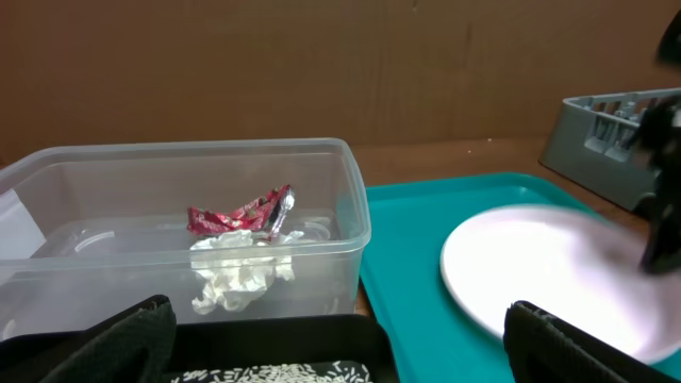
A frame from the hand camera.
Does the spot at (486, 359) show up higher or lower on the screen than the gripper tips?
lower
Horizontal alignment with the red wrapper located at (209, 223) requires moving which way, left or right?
left
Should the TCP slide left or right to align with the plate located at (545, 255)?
right
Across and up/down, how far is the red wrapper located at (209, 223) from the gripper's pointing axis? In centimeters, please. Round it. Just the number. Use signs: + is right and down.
(-13, 11)
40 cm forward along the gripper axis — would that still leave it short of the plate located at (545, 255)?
nope
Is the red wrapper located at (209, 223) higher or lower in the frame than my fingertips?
higher
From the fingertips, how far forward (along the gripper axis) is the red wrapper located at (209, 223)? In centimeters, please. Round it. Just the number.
22
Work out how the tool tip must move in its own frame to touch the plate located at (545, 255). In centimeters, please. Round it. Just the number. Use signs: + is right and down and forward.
(21, 14, 21)
